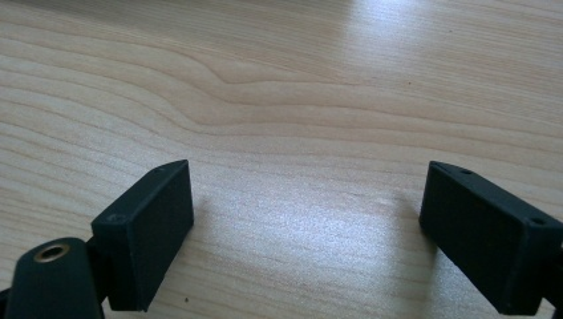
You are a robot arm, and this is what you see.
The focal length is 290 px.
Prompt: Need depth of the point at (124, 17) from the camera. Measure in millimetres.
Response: around 157 millimetres

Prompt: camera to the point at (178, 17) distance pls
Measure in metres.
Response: around 0.157 metres

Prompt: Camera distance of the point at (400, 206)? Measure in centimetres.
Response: around 10.6 centimetres

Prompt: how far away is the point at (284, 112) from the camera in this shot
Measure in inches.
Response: around 5.0 inches

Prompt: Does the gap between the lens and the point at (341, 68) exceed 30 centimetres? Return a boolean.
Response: false

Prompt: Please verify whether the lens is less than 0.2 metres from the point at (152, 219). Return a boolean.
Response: true

